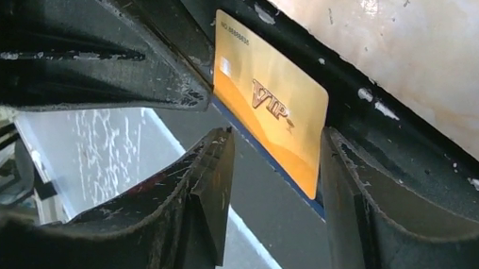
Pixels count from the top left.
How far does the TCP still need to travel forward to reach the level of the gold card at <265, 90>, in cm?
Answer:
3.2
